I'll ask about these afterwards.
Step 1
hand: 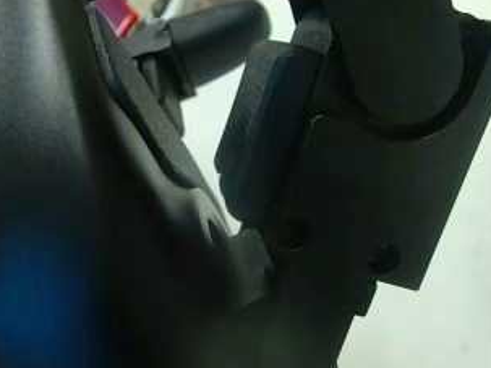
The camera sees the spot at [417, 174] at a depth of 7.5 centimetres.
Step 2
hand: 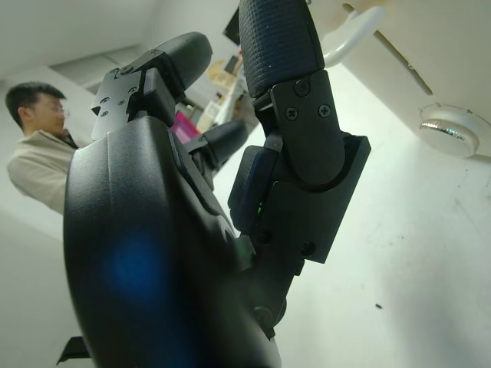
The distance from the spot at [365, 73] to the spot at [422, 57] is 4.1 centimetres.
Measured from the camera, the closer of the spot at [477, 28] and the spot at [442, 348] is the spot at [477, 28].
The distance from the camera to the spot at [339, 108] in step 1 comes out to 7.3 centimetres.
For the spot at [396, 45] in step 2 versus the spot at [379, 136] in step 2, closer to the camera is the spot at [396, 45] in step 2.
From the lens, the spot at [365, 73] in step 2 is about 14.0 centimetres away.
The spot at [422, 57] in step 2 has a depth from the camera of 10.0 centimetres.
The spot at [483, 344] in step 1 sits 18.5 centimetres from the camera.
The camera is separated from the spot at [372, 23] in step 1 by 6.7 centimetres.
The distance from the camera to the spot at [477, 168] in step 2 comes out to 14.3 centimetres.
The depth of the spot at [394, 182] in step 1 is 7.6 centimetres.
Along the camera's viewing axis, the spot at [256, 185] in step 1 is 7.8 centimetres out.
